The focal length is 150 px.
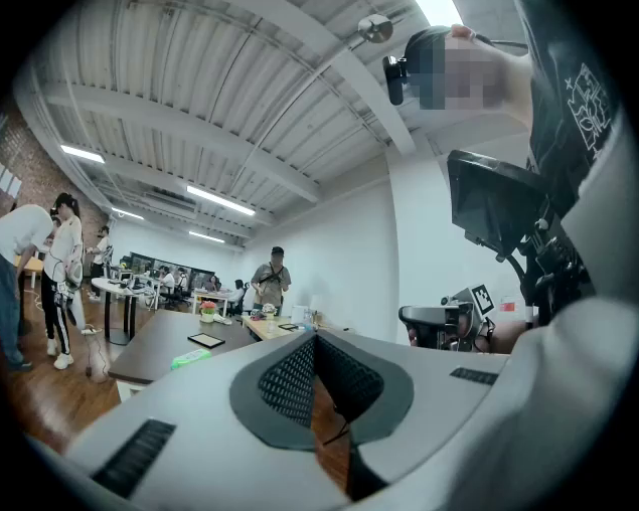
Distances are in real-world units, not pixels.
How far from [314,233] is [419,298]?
193.4cm

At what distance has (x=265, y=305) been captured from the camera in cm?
181.4

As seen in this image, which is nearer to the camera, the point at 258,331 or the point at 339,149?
the point at 258,331

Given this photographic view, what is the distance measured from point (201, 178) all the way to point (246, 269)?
3.297 m

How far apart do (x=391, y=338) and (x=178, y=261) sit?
6449 millimetres

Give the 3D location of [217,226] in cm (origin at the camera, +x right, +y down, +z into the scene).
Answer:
(-331.2, -92.9, 433.7)

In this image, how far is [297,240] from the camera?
299.2 cm

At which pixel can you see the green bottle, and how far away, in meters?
[191, 357], 0.474 meters

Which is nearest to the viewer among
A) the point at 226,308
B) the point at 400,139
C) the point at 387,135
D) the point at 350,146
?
the point at 400,139

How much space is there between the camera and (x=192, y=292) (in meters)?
4.521

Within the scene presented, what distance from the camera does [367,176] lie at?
6.284 ft

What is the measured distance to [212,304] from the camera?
4.005 feet

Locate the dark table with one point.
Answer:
(148, 344)

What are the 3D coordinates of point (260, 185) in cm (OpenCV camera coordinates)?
(-116.2, -137.4, 269.1)

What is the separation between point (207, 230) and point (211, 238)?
724 millimetres

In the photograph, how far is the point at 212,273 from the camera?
508.0 centimetres

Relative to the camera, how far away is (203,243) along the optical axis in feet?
16.043

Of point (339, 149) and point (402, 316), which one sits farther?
point (339, 149)

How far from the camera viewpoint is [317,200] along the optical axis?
256.1 centimetres
